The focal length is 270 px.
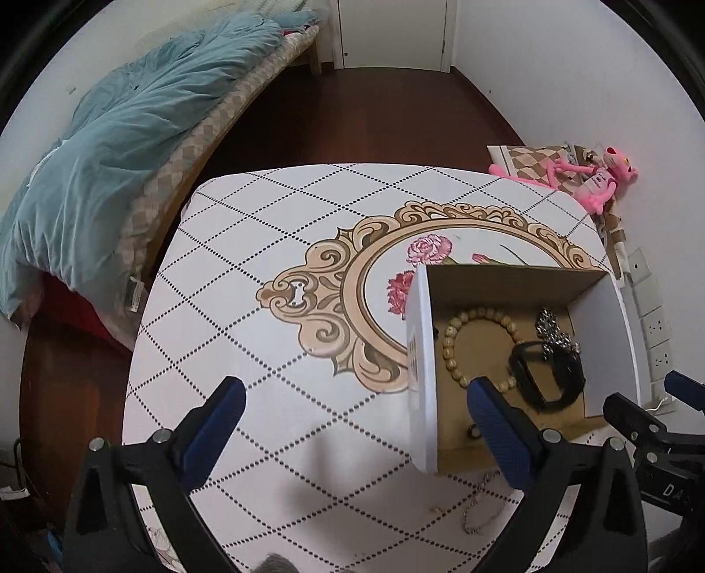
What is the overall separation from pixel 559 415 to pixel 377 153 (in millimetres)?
1105

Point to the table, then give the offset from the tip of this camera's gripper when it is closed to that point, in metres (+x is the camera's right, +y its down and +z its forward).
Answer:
(265, 273), offset (-0.085, -0.059, 0.115)

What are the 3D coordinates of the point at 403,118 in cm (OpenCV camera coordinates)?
(24.4, -92.4, 114.4)

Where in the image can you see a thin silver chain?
[480,507]

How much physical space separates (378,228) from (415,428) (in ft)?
0.61

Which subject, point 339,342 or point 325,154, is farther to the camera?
point 325,154

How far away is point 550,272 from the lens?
0.16 meters

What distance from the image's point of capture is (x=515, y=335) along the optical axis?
0.20 m

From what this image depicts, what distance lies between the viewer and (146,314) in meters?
0.23

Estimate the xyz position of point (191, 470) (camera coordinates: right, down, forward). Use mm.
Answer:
(-49, 51, 58)

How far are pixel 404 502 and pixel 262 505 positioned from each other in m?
0.11

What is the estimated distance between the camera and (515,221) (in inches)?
10.33

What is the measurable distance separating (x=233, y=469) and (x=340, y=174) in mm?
324

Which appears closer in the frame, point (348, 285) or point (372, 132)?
point (348, 285)

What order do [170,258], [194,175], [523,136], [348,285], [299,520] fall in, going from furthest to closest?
[523,136] → [194,175] → [170,258] → [348,285] → [299,520]

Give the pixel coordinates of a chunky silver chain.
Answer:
(556, 336)

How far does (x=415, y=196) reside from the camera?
0.920 ft

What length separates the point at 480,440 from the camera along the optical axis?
0.17 m

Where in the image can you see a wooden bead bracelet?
(449, 348)

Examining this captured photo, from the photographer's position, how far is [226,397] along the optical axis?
3.58 inches

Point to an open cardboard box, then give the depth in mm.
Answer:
(422, 353), 142 mm

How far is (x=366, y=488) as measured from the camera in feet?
0.54

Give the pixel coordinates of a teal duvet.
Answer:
[132, 132]
